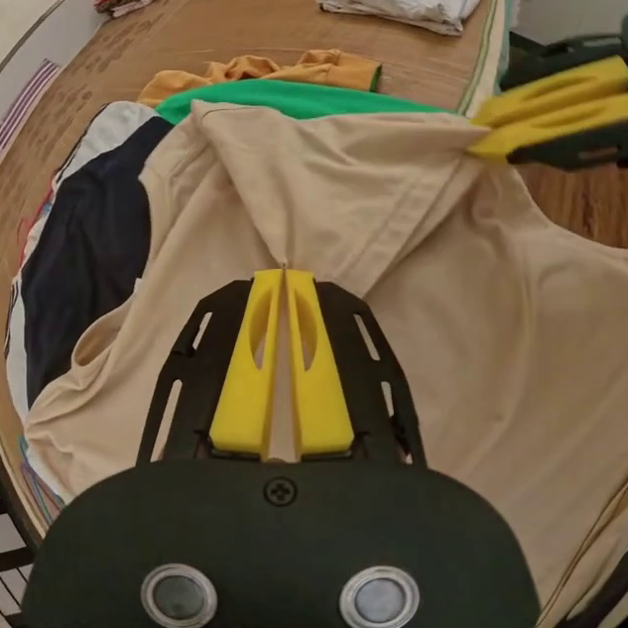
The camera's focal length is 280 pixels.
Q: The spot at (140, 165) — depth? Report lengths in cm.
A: Maybe 28.9 cm.
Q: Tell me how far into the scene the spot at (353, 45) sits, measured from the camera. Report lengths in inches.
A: Roughly 13.9 in.
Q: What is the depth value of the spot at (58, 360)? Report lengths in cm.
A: I'd say 29.0 cm.
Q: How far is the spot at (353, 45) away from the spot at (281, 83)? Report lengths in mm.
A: About 226 mm.
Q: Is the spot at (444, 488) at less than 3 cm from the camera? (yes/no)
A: No.
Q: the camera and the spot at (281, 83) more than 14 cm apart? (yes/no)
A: Yes.
